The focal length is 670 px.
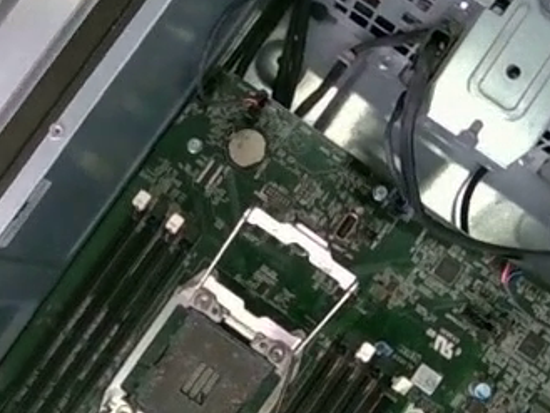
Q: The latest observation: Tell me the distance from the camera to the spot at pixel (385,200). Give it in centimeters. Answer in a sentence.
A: The spot at pixel (385,200) sits about 35.6 cm away.
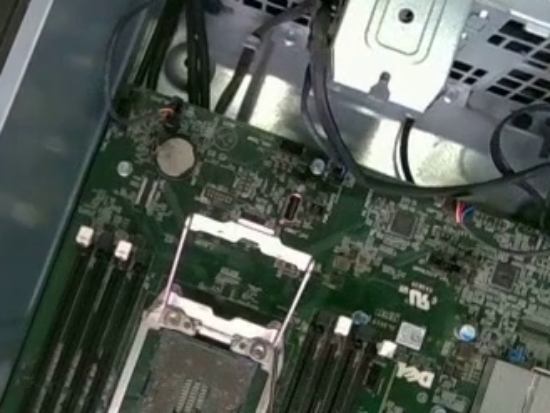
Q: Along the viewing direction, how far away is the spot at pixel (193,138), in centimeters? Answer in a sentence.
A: Its depth is about 34.8 cm.
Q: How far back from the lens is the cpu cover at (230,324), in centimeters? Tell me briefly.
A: About 32.7 cm from the camera.
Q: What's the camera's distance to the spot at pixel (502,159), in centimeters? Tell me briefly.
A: 34.7 cm, roughly.
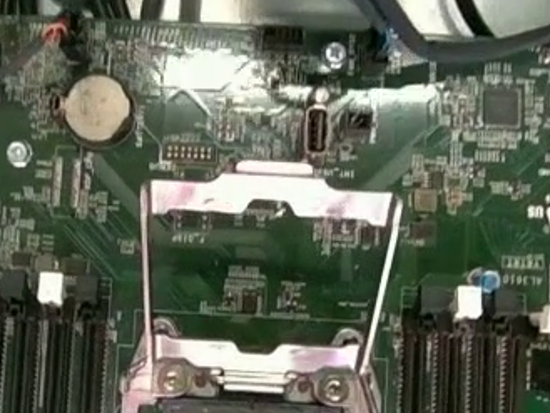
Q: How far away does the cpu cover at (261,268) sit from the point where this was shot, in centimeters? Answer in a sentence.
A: It's roughly 19.8 cm from the lens.
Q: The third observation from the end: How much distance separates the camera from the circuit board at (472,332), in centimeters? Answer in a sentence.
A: The circuit board at (472,332) sits about 35.1 cm away.
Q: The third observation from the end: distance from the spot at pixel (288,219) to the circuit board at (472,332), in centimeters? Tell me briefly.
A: Around 11.2 cm.
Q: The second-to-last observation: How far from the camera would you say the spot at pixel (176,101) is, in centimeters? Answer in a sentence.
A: It's about 33.4 cm away.
